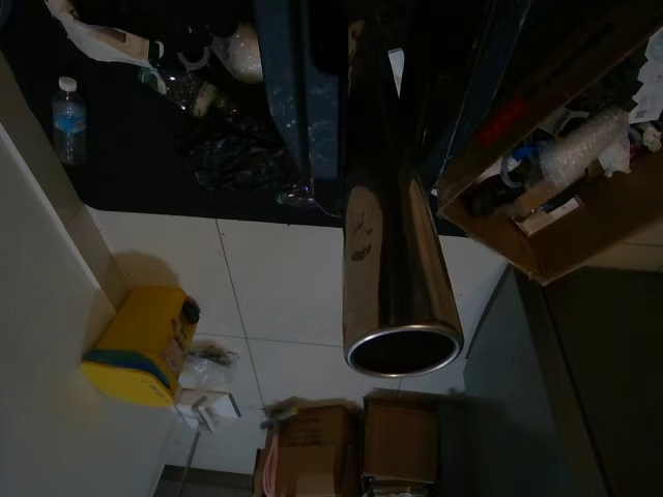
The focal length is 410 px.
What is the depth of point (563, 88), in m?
0.499
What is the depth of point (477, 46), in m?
0.061
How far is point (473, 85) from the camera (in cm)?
6.7
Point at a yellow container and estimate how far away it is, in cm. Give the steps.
Location: (135, 362)
Edge pixels: (106, 331), (187, 354)
Apparent size = sqrt((187 - 106)^2 + (354 - 331)^2) = 84 px
True size: about 20.4 cm
Distance = focal length * true size / apparent size = 410 * 20.4 / 84 = 99.6 cm
